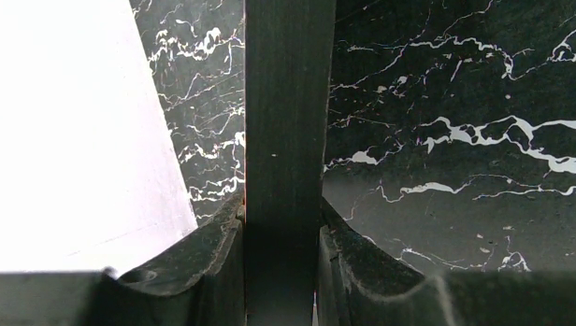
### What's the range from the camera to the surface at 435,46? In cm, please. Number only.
30.4

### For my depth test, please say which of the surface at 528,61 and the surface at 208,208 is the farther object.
surface at 208,208

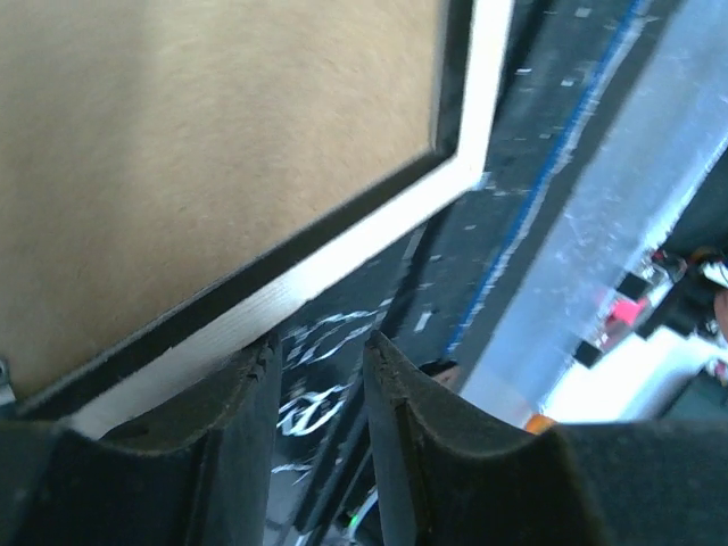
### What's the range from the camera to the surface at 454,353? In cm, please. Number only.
31.3

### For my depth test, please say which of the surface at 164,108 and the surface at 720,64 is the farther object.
surface at 720,64

